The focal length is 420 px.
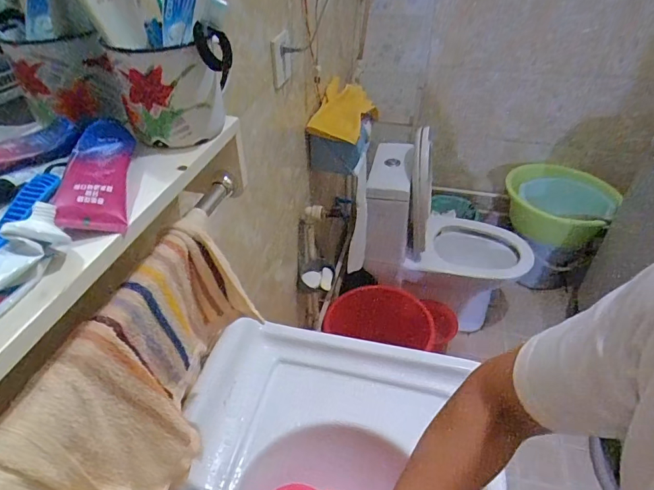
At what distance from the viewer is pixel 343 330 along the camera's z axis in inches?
65.51

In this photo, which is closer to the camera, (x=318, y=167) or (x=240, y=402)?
(x=240, y=402)

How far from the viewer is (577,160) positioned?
75.34 inches

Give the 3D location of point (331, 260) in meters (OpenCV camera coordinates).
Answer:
(0.014, 0.044, 1.210)

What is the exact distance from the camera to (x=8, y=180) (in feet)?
1.070

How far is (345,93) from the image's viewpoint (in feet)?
3.543

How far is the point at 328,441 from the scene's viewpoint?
0.648 metres

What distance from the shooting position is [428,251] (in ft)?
5.216

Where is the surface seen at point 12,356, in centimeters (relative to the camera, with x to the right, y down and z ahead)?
(-17.2, 6.1, 23.2)

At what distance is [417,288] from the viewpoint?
1.603m

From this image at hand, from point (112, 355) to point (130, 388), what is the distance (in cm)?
3.6

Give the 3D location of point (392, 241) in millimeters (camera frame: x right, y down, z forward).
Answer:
(231, -13, 1489)

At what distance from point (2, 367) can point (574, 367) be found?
36.9 cm

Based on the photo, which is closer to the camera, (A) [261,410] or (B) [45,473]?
(B) [45,473]

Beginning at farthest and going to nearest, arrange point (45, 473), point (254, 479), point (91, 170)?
point (254, 479) → point (91, 170) → point (45, 473)

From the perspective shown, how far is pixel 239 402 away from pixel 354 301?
960mm

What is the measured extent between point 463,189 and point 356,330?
92.4cm

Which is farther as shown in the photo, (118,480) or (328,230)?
(328,230)

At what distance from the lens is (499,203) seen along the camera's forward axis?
6.663ft

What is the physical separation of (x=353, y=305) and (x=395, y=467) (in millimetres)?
991

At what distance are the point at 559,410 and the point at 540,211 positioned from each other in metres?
1.737

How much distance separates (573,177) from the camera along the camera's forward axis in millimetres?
1929

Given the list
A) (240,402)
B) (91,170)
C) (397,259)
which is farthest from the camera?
(397,259)
